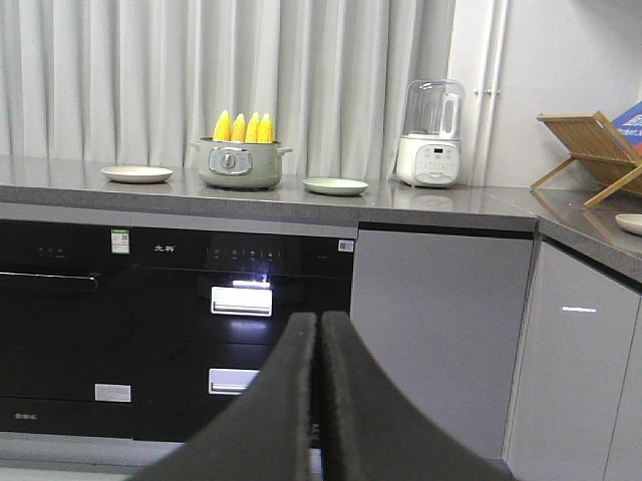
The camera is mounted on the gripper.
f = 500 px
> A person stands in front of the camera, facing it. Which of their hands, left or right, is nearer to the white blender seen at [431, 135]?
left
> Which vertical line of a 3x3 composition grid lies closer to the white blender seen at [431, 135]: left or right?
right
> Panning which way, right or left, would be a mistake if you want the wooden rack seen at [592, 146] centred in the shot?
left
